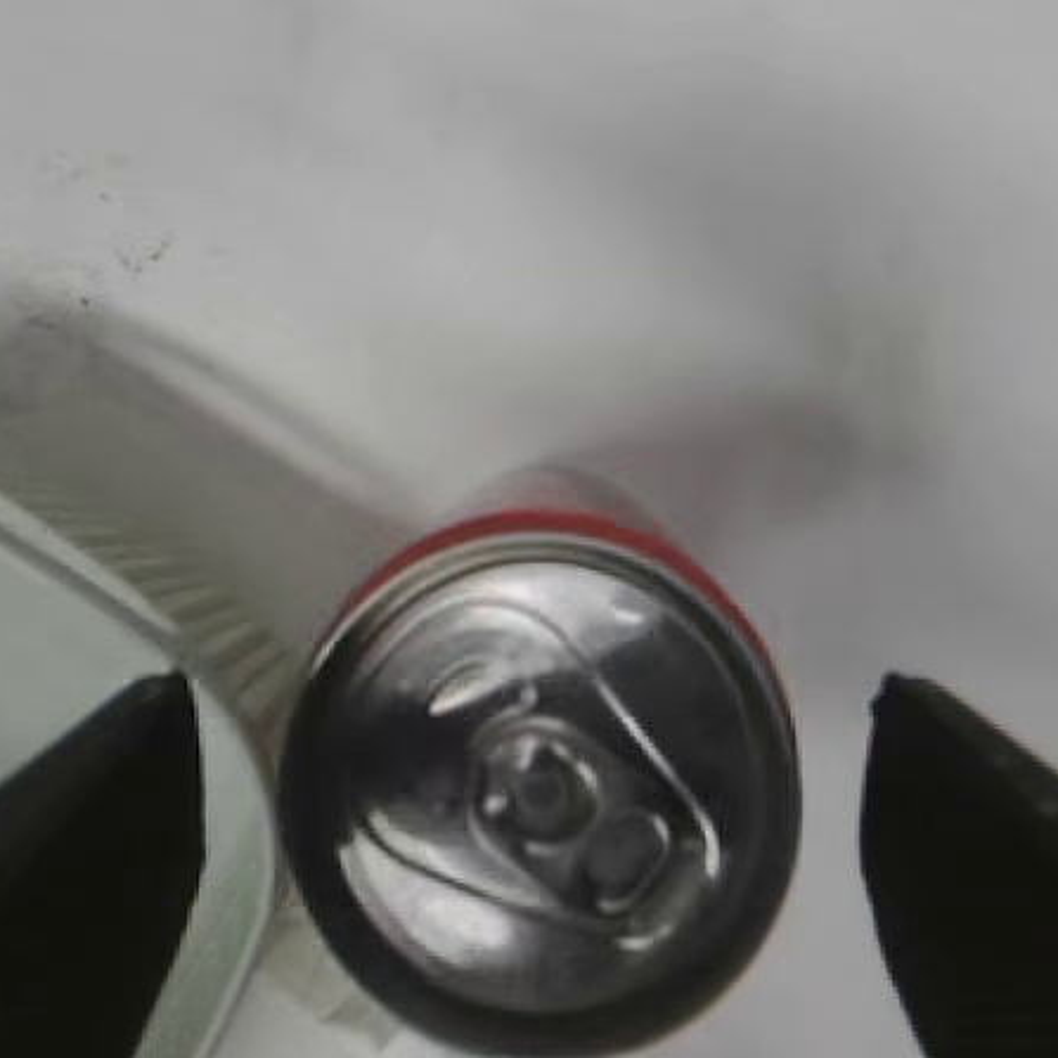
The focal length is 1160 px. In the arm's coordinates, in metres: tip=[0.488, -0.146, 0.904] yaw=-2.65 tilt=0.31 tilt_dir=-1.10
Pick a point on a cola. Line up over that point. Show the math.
Cola: pixel (538, 822)
Going straight down, the gripper lands at: (530, 771)
Error right in the picture ≈ 0.001 m
Error up in the picture ≈ 0.000 m
Picture right, in the arm's axes = (cos(yaw), sin(yaw)) = (cos(-2.65), sin(-2.65)) = (-0.882, -0.472)
Picture up, in the arm's axes = (-sin(yaw), cos(yaw)) = (0.472, -0.882)
Move = error right * picture right + error up * picture up = 0.001 * (-0.882, -0.472) + 0.000 * (0.472, -0.882) = (-0.001, 0.000) m
Target = tip + move = (0.488, -0.146) + (-0.001, 0.000) = (0.487, -0.146) m
Distance to move = sqrt((-0.001)^2 + 0.000^2) = 0.001 m
Lined up already (within 0.02 m)? 0.001 < 0.02, so yes
